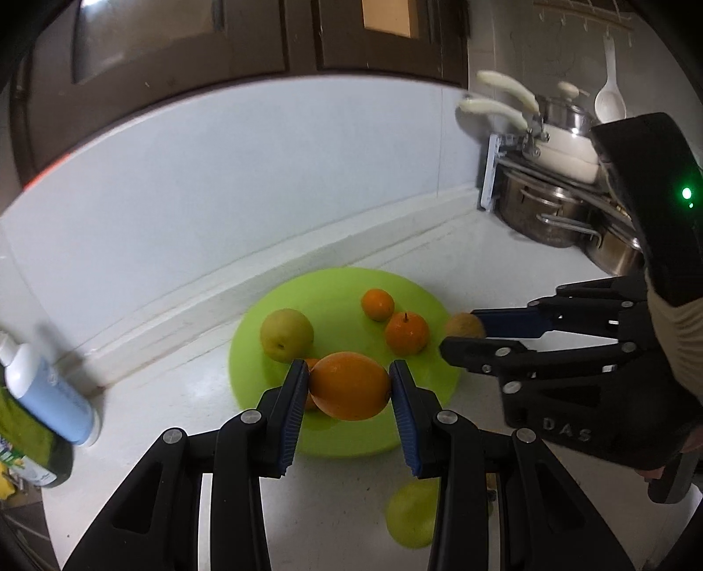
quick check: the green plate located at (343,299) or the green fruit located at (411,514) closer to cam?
the green fruit

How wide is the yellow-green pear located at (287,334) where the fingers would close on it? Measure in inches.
2 inches

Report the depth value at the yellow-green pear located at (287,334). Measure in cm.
23 centimetres

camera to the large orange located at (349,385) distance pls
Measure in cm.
10 centimetres

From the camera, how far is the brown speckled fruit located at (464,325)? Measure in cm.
16 centimetres

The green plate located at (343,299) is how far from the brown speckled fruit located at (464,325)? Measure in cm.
17 centimetres

